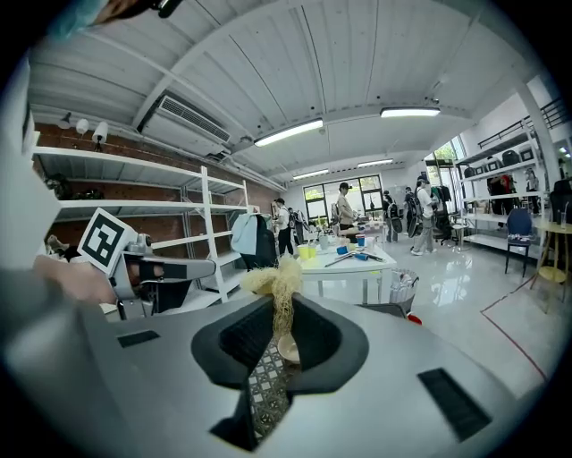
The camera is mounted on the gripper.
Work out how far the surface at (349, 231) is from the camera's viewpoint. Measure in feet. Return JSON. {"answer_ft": 3.8}
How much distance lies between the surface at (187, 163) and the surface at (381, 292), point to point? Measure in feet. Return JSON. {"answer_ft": 10.2}
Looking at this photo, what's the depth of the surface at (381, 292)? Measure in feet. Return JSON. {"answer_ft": 1.9}
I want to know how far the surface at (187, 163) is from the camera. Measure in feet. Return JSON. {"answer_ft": 6.7}
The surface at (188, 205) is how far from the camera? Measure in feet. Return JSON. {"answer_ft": 4.8}
